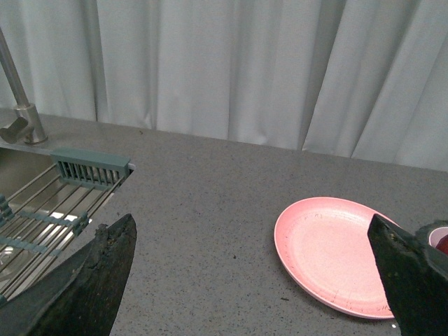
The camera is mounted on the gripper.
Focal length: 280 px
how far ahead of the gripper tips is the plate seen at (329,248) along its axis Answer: approximately 25.3 centimetres
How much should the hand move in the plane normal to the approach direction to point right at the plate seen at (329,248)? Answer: 16.3 centimetres to the right / 26.9 centimetres down
